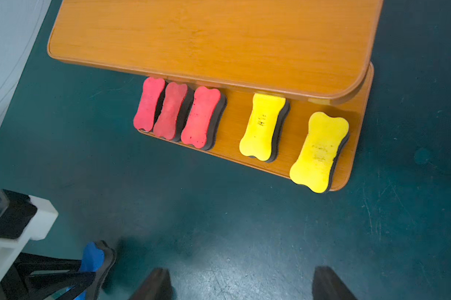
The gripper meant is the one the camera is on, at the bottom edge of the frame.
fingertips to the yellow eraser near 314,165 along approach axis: 14.2 centimeters
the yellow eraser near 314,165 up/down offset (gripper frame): down: 3.3 centimeters
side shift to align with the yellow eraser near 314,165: right: 7.2 centimeters
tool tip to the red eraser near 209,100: 23.5 centimeters
